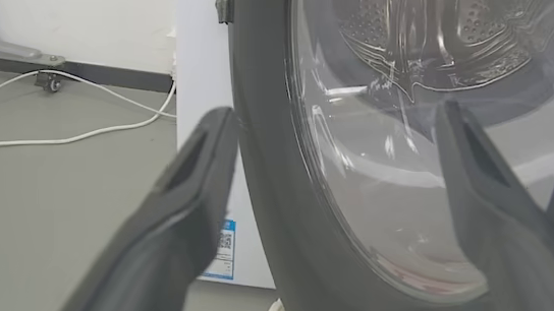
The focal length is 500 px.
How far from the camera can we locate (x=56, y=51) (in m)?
1.292

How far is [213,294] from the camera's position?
775 millimetres

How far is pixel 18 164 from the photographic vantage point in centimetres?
103.1

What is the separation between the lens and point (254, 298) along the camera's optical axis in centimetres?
76.6

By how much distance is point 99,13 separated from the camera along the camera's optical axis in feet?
3.962

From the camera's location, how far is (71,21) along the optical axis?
1235 millimetres

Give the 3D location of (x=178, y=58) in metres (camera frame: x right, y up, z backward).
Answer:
(-0.109, 0.109, -0.571)

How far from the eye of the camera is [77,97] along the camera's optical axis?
125.5 cm

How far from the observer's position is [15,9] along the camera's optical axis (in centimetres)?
124.1

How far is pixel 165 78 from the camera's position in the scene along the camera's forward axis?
1270mm
